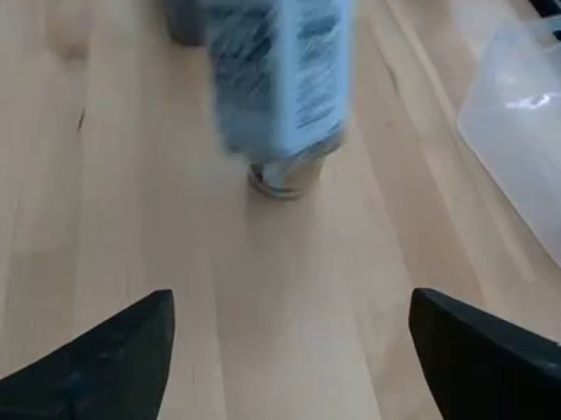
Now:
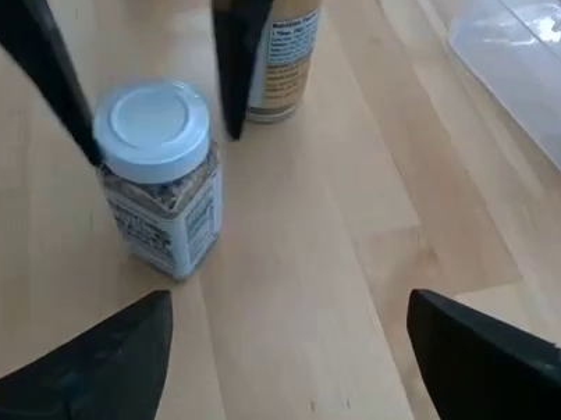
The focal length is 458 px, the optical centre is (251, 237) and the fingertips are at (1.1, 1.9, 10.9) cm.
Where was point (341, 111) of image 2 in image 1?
[353, 192]
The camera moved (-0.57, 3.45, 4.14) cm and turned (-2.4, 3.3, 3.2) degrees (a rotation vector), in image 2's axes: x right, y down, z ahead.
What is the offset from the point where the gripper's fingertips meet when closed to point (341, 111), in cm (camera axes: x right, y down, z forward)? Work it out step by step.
In image 1: (353, 192)
Lens distortion: small
Corrected for the turn = (353, 192) rotated by (2.4, -3.3, -3.2) degrees = (323, 168)
Shift in y = 168 - 111 = 57 px
Pixels from centre = 168 - 237 = -69 px
Depth = (focal length * move down - pixels from centre * move ahead) / shift = (458 * 3.45 - (-69) * 4.14) / 57 = (1580.1 - (-285.66)) / 57 = 1865.76 / 57 = 32.7 cm
Right of the camera = (x - centre x) * depth / focal length = (341 - 251) * 32.7 / 458 = 6.4 cm
Down from the camera = (y - centre y) * depth / focal length = (111 - 237) * 32.7 / 458 = -9.0 cm
From the fingertips = (right, down, depth) - fingertips = (6.4, -9.0, 32.7) - (1.1, 1.9, 10.9) = (5.3, -10.9, 21.8) cm
Between the fingers? no
